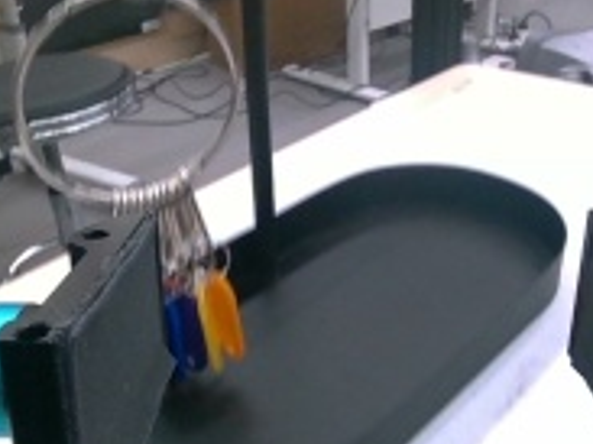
Question: Let me know the depth of point [234, 238]. Tell me briefly.
Answer: It's about 16.0 inches away.

Question: How far away from the viewer does point [283, 166] sit? Tell me briefly.
Answer: Roughly 22.2 inches from the viewpoint.

Question: How far away from the viewer does point [520, 24] sit? Tell me briefly.
Answer: Around 112.1 inches.

